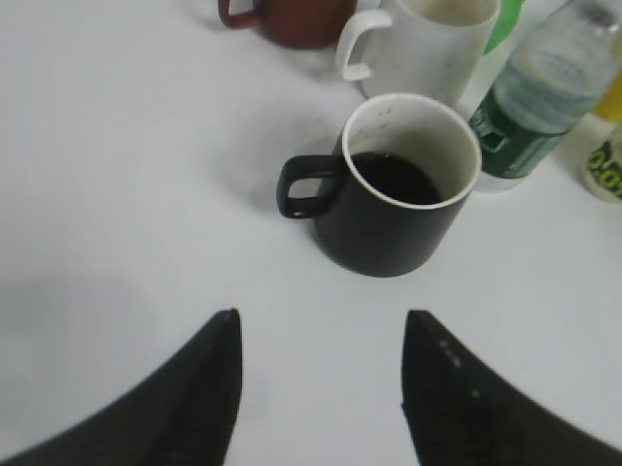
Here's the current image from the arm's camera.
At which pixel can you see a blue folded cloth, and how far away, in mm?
not in the image
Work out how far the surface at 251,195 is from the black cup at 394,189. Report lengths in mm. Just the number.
100
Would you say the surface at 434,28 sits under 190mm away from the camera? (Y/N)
N
